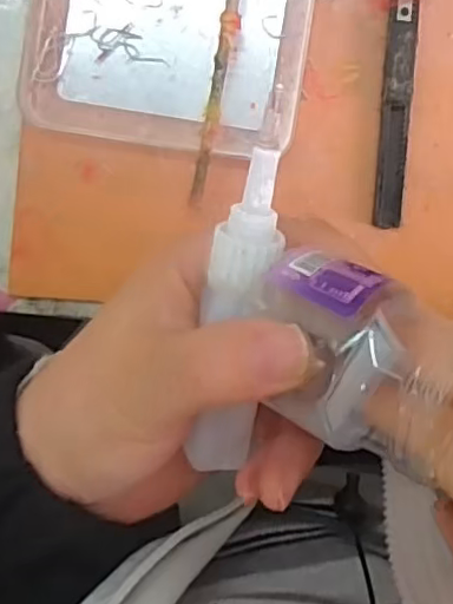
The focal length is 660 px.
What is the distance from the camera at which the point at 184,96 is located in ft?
0.837

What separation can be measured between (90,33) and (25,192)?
0.068 meters

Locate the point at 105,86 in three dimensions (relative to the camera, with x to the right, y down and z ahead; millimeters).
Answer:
(-48, -86, 257)

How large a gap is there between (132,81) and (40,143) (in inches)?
1.73

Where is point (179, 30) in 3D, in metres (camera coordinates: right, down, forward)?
(-0.019, -0.107, 0.249)

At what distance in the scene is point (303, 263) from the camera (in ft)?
0.580

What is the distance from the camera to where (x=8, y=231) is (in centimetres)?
27.4

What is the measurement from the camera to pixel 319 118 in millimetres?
251

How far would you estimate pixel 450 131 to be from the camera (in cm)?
24.8

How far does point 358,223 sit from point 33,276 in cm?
13.2

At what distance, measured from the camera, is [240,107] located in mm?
252

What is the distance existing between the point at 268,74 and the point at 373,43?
4.4cm

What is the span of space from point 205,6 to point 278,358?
0.515 ft

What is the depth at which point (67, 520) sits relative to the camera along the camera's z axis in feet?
0.742

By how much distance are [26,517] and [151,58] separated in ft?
0.541

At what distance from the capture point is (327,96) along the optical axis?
0.249 meters

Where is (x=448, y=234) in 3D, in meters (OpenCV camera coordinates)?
(0.089, -0.027, 0.255)

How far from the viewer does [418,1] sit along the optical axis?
0.776 feet
